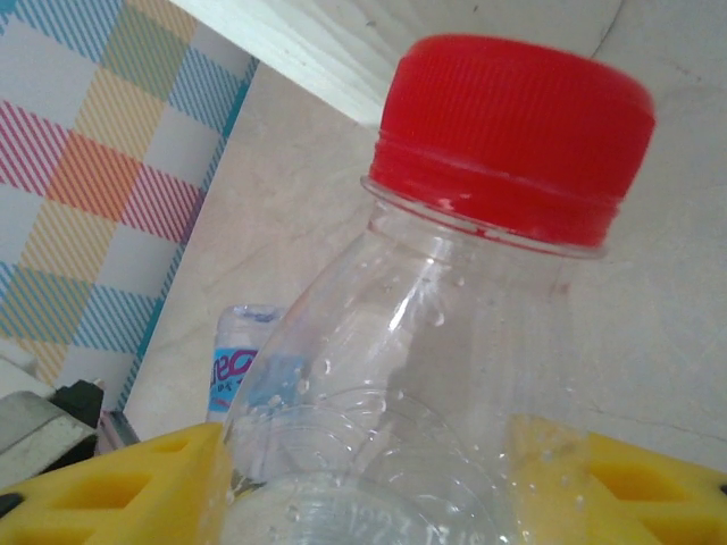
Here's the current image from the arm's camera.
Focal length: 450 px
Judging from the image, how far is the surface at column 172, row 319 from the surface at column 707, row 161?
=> Approx. 22.0 inches
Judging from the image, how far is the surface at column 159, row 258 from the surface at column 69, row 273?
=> Approx. 4.5 inches
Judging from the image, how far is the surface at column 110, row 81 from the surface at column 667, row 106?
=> Approx. 23.2 inches
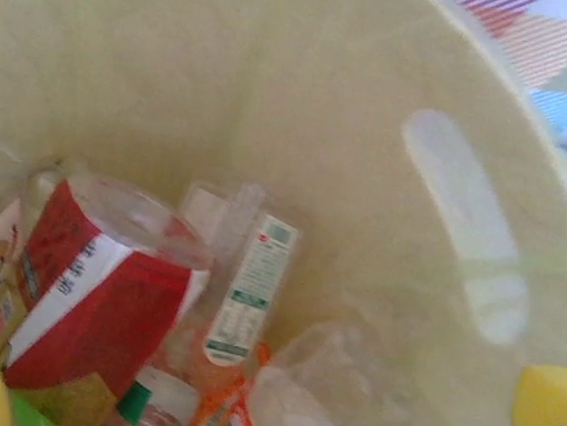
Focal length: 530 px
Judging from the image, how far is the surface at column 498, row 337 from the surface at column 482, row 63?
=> Approx. 3.5 inches
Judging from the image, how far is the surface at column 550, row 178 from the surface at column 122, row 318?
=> Approx. 6.2 inches
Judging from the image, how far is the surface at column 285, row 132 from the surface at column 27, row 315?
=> Approx. 5.4 inches
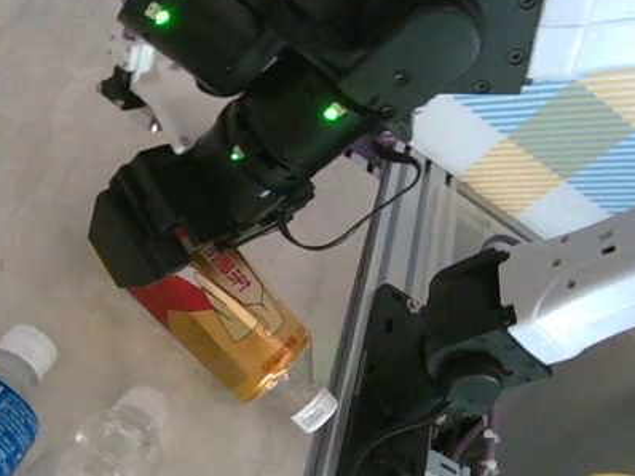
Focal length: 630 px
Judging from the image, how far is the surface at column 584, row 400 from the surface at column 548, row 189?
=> Approx. 9.2 inches
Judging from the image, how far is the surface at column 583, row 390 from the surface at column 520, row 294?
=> Approx. 13.2 inches
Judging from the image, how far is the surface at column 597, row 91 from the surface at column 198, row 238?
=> Approx. 19.0 inches
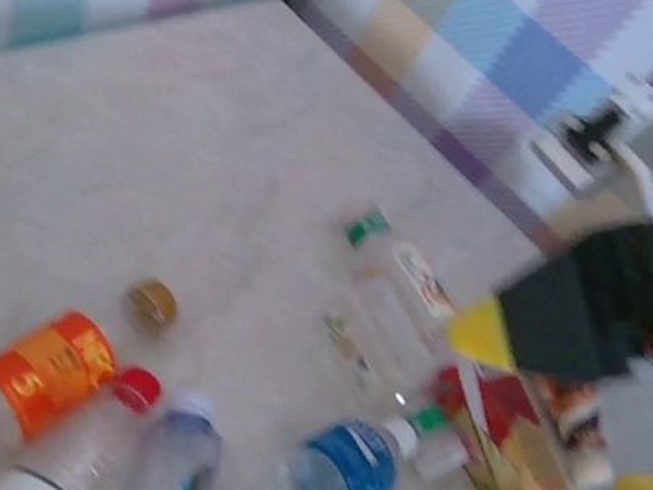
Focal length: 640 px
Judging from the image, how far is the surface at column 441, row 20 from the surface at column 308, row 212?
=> Approx. 13.7 inches
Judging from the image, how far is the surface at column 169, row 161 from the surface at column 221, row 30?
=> Approx. 9.7 inches
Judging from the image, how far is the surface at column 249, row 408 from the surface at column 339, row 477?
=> Approx. 4.0 inches
